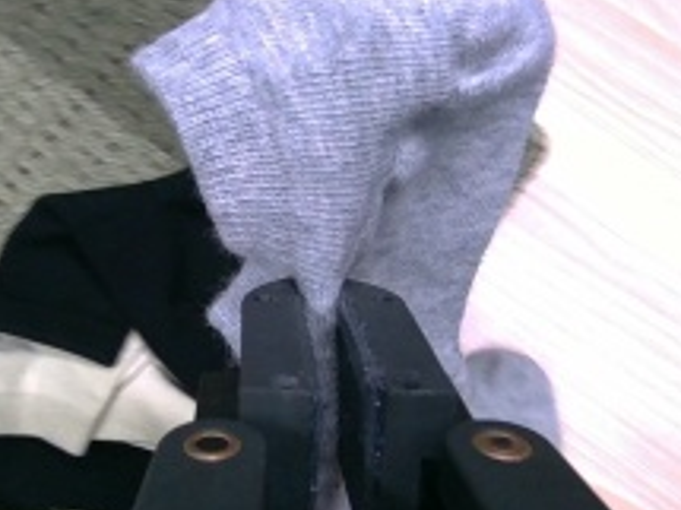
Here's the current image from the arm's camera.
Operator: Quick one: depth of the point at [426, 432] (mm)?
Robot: Its depth is about 79 millimetres.
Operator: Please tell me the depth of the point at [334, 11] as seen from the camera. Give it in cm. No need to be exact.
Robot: The camera is 10 centimetres from the point at [334, 11].
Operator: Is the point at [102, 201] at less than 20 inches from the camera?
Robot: yes
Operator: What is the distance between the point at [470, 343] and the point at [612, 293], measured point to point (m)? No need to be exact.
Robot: That's roughly 0.08 metres.
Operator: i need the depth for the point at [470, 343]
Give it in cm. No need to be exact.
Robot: About 34 centimetres.
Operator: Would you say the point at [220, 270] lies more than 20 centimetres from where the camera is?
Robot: yes
